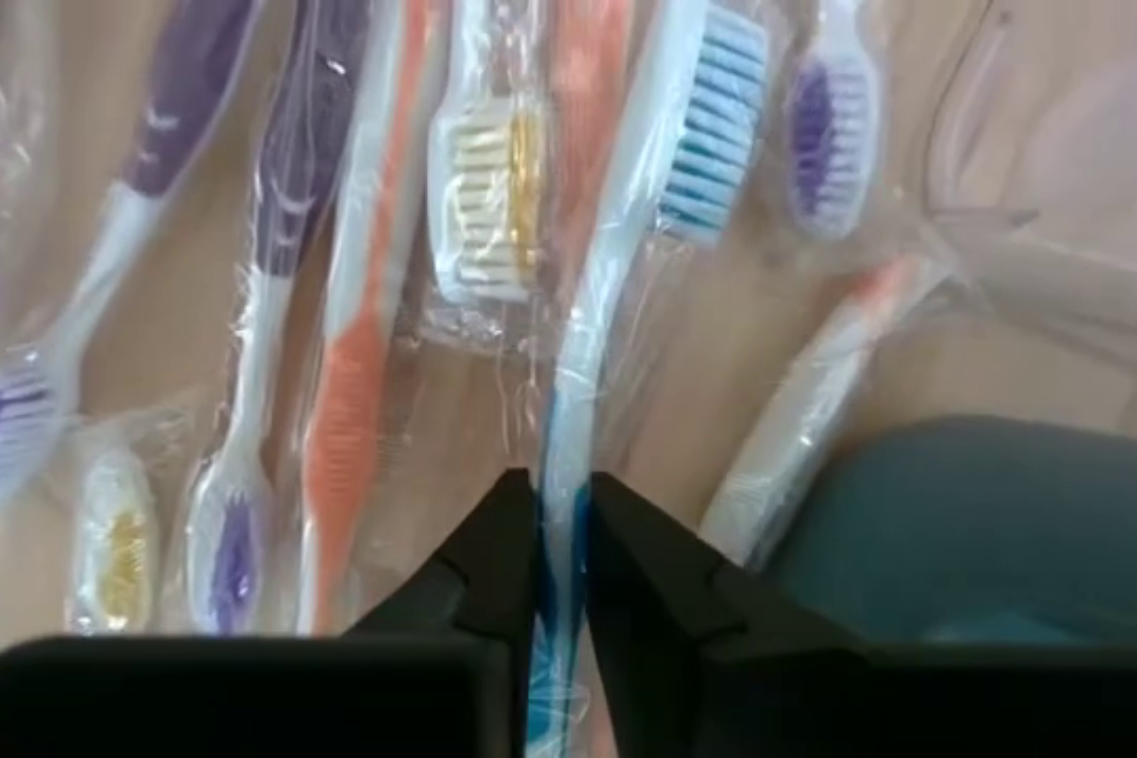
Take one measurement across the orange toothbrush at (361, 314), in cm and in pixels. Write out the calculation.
Physical span ≈ 1.1 cm
Edge pixels: (325, 308), (392, 320)
Span in the image = √((392 − 325)² + (320 − 308)²) = 68 px
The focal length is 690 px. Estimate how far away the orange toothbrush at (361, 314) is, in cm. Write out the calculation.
Depth = focal length × physical span ÷ span in the image = 690 × 1.1 ÷ 68 = 11.2 cm
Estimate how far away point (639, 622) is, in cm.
7.5
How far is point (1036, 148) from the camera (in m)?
0.122
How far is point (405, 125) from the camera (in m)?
0.107
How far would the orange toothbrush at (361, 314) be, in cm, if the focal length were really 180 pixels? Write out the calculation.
Depth = focal length × physical span ÷ span in the image = 180 × 1.1 ÷ 68 = 2.9 cm
